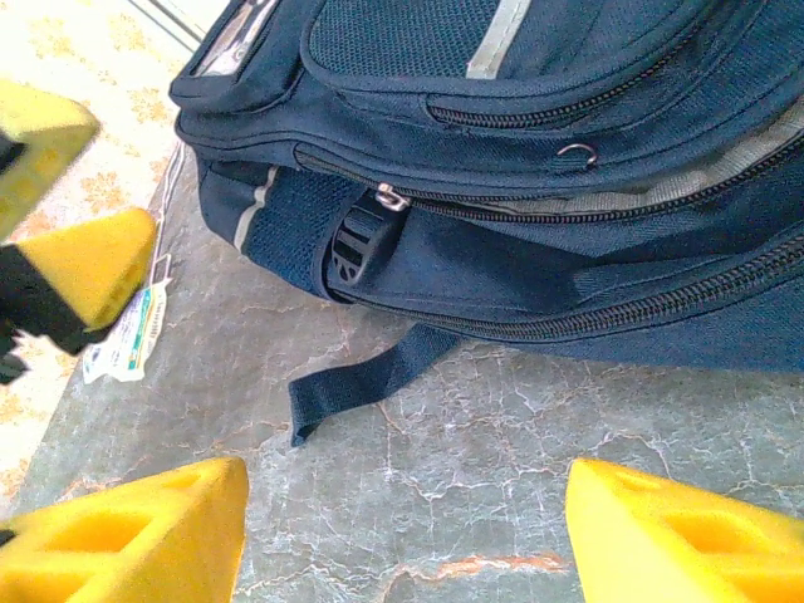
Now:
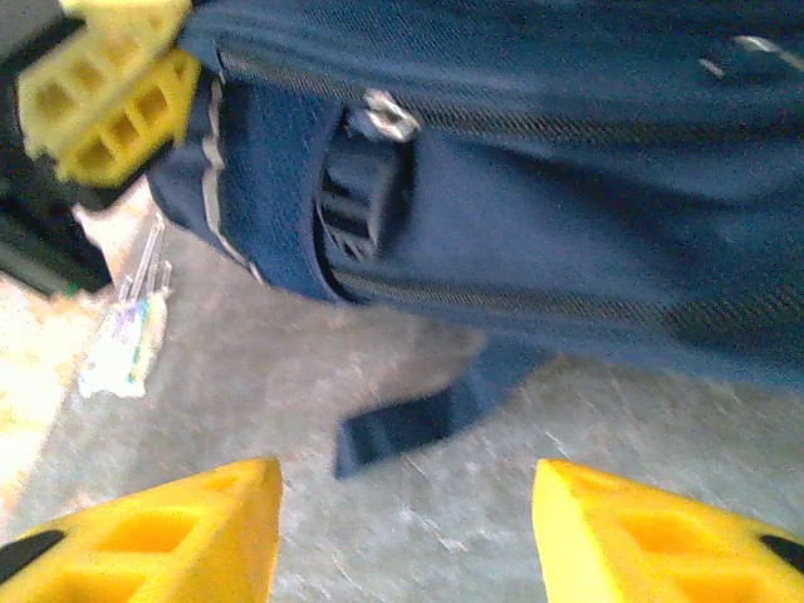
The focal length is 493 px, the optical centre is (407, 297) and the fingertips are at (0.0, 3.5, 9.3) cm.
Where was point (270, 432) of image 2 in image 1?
[265, 407]
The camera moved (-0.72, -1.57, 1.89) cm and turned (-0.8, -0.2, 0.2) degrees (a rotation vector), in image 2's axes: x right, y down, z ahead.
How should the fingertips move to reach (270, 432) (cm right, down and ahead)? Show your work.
Match in image 1: (265, 407)
Lens distortion: small
Corrected for the turn = (265, 407) rotated by (0.8, 0.2, -0.2) degrees = (268, 400)
Disparity in y = 400 - 432 = -32 px
Pixels from centre = 400 - 297 = 103 px
Depth = (focal length * move down - pixels from centre * move ahead) / disparity = (493 * (-1.57) - 103 * 1.89) / (-32) = (-774.01 - 194.67) / (-32) = -968.68 / (-32) = 30.3 cm
Right of the camera = (x - centre x) * depth / focal length = (270 - 407) * 30.3 / 493 = -8.4 cm
Down from the camera = (y - centre y) * depth / focal length = (432 - 297) * 30.3 / 493 = 8.3 cm
Offset = (right, down, depth) - fingertips = (-8.4, 8.3, 30.3) - (0.0, 3.5, 9.3) = (-8.4, 4.8, 21.0) cm
Between the fingers? no
